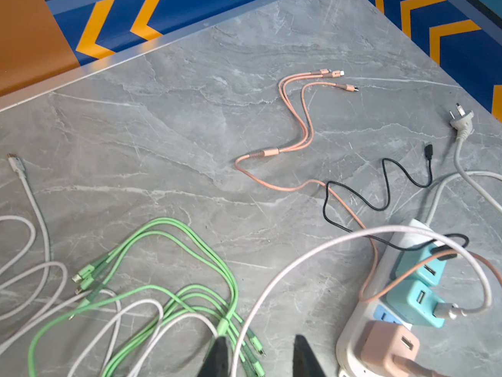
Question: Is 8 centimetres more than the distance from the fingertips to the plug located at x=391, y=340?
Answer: No.

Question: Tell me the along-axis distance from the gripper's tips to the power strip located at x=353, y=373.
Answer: 0.097 metres in the pointing direction.

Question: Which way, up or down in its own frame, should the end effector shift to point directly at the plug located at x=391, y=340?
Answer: In the gripper's frame, the vertical direction toward the plug located at x=391, y=340 is down.

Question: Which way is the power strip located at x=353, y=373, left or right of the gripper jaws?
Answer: Right!

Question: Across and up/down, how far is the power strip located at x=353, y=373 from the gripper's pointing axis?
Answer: It's 0.091 metres right and 0.172 metres down in the gripper's frame.

